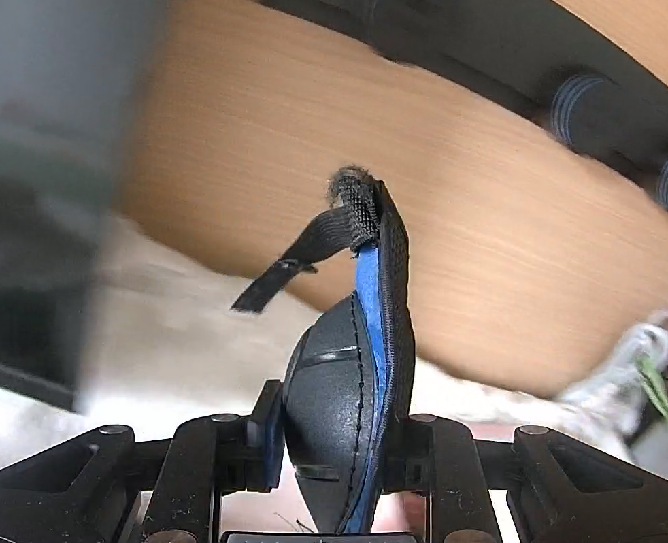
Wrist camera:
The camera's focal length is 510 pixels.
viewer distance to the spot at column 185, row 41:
28 cm
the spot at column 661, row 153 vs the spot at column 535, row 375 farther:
the spot at column 535, row 375
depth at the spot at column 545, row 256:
41 cm
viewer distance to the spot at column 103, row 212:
20 cm
